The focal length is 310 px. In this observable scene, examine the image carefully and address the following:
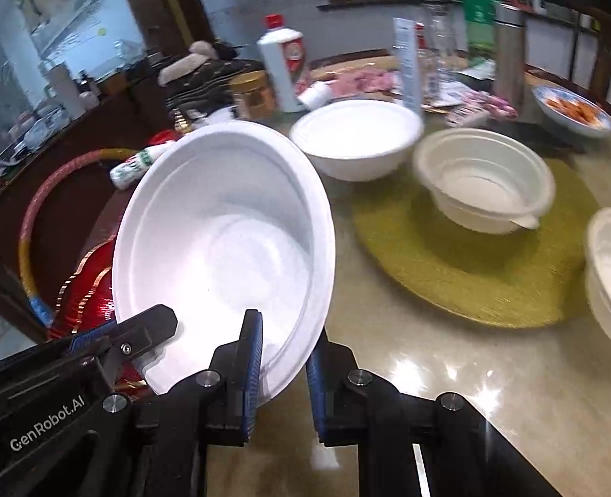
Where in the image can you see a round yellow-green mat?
[422, 266]

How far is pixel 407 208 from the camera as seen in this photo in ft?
1.047

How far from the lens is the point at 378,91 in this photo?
50.8cm

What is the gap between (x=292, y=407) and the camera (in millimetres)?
228

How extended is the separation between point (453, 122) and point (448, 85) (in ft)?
0.688

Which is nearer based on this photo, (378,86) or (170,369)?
(170,369)

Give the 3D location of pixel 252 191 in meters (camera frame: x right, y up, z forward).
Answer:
(-0.027, 0.029, 0.156)

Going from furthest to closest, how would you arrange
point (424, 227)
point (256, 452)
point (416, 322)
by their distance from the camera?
point (424, 227) → point (416, 322) → point (256, 452)

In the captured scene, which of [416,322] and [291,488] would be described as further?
[416,322]

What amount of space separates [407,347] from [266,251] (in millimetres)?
161

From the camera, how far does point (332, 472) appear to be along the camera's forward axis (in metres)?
0.187

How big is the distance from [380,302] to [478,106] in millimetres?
366

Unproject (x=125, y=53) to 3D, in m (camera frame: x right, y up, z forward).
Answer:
(-0.828, 0.916, 1.049)

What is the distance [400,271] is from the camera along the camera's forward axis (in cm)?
27.1

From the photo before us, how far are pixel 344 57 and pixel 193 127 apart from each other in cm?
54.2

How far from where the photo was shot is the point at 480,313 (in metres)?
0.224

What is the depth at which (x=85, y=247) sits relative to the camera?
1.457 feet

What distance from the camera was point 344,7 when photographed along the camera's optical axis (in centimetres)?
126.5
